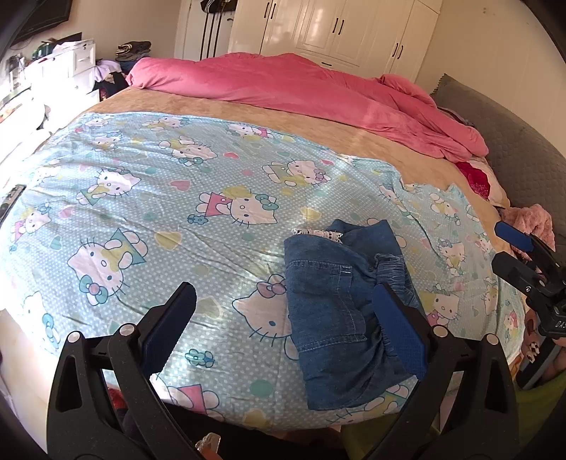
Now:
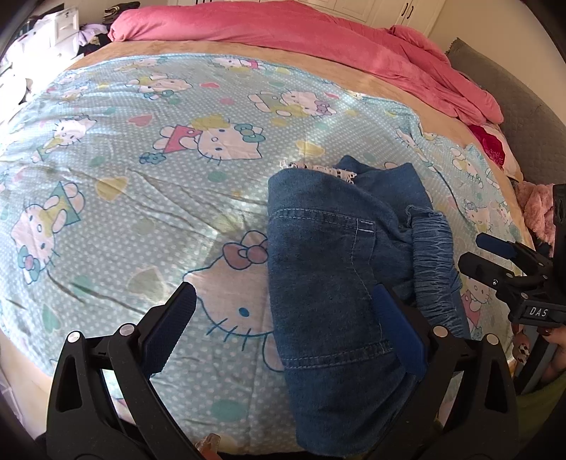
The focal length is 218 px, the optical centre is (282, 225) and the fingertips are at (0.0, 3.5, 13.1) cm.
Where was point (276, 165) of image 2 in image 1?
[288, 228]
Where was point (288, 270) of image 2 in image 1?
[299, 296]
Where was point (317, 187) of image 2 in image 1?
[315, 246]
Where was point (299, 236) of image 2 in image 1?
[305, 277]
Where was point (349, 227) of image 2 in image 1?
[335, 270]
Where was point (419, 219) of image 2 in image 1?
[382, 262]
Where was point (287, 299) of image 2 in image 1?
[299, 312]
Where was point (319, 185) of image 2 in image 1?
[316, 245]
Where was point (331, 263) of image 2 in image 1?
[324, 292]
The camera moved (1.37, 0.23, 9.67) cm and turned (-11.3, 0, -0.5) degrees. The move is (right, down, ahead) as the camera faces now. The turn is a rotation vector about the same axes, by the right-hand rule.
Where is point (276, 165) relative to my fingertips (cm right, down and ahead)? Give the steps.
Match in image 1: (288, 228)
Lens distortion: small
Corrected for the turn = (288, 228) rotated by (11.3, 0, 0.5) degrees = (288, 185)
Disparity in y = 185 - 165 = 20 px
Pixels from centre = 185 - 225 = -40 px
Depth = (focal length * move down - pixels from centre * move ahead) / disparity = (218 * 0.23 - (-40) * 9.67) / 20 = (50.14 - (-386.8)) / 20 = 436.94 / 20 = 21.8 cm
Right of the camera ~ -0.6 cm
Down from the camera ~ -6.2 cm
From the fingertips = (right, down, depth) - fingertips = (-0.6, -6.2, 21.8) - (0.0, 3.5, 13.1) = (-0.6, -9.7, 8.7) cm
Between the fingers? no
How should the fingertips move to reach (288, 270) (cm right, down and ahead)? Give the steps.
Match in image 1: (299, 296)
Lens distortion: too large to triangulate
Depth by eye ~ 12.5 cm
Right of the camera = (x - centre x) * depth / focal length = (288 - 282) * 12.5 / 218 = 0.3 cm
Down from the camera = (y - centre y) * depth / focal length = (270 - 225) * 12.5 / 218 = 2.6 cm
From the fingertips = (right, down, depth) - fingertips = (0.3, 2.6, 12.5) - (0.0, 3.5, 13.1) = (0.3, -0.9, -0.6) cm
Between the fingers? maybe
